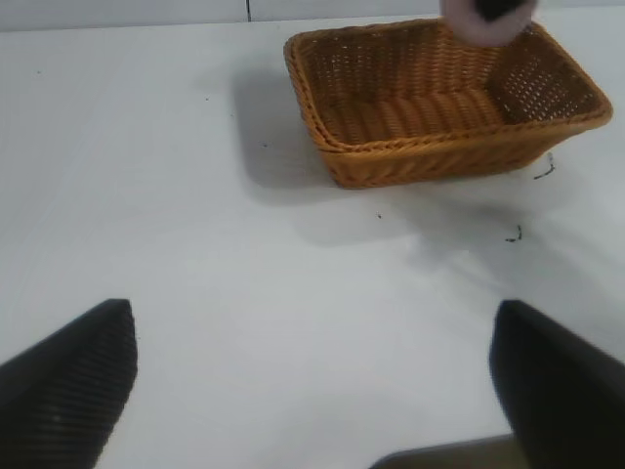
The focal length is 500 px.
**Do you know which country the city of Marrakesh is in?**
Morocco

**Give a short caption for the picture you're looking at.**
Brown woven basket on a white table

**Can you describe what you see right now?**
I see a brown wicker basket on a white surface, with a blurry pinkish object above it at the top and dark, out-of-focus shapes along the lower edges that are probably parts of my gripper.

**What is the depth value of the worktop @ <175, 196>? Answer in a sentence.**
The worktop @ <175, 196> is at a depth of 0.443 meters.

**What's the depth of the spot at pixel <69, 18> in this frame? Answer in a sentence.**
The image puts the spot at pixel <69, 18> at a depth of 0.590 meters.

